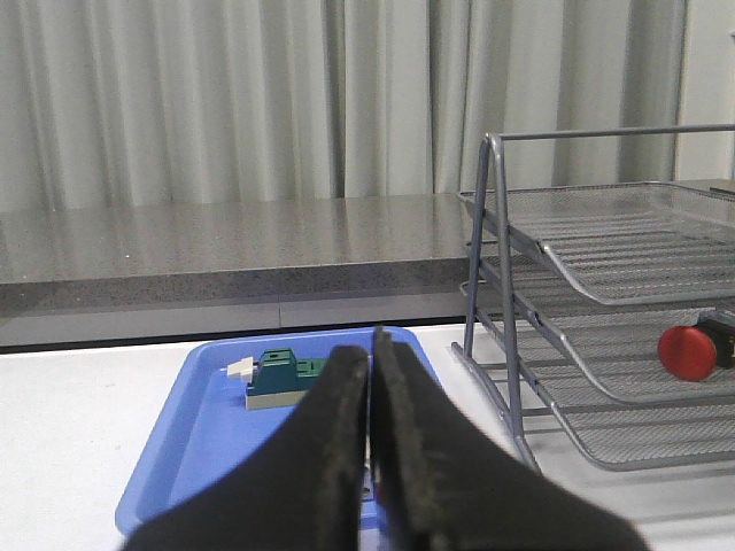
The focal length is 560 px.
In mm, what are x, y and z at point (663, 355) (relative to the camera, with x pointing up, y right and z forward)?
(-77, 215, 414)

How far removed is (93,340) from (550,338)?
0.603 metres

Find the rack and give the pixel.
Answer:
(597, 311)

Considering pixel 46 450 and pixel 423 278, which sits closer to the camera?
pixel 46 450

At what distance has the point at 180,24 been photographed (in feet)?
3.958

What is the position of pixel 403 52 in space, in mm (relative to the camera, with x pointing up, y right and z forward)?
(436, 77, 1246)

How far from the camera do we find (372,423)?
113 millimetres

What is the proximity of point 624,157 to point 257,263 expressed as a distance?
1020 mm

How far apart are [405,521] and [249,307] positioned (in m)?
0.711

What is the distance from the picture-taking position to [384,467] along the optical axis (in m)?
0.094

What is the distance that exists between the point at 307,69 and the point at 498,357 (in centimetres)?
84.8

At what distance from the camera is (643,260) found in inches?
19.37

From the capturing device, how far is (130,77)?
4.073 feet

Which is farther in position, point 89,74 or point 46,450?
point 89,74

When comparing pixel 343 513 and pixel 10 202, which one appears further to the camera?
pixel 10 202

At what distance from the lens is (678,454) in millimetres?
401

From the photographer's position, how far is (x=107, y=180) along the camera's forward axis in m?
1.331

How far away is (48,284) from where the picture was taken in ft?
2.362
